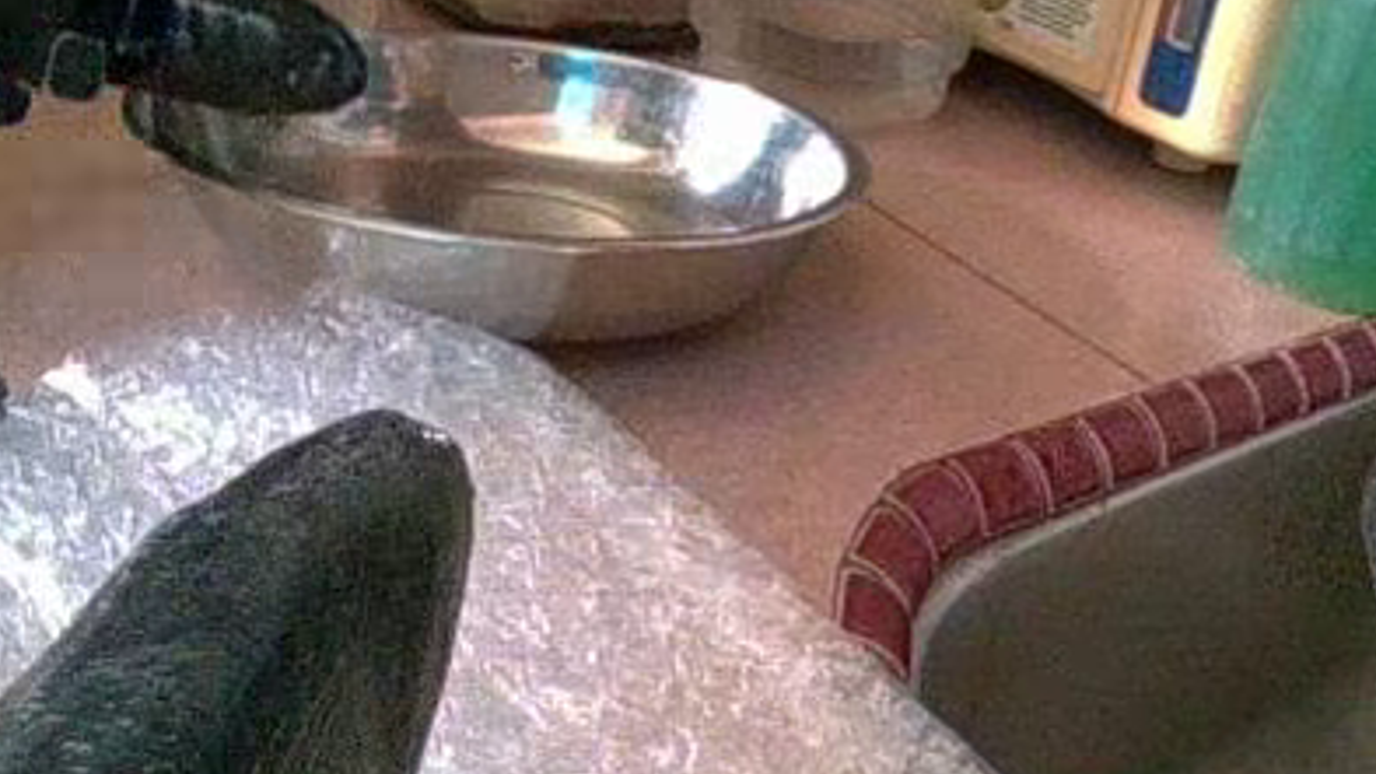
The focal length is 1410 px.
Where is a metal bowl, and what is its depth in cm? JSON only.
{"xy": [523, 190], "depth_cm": 36.0}
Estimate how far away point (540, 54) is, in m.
0.38
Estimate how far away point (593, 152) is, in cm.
37.6
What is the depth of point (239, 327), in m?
0.26
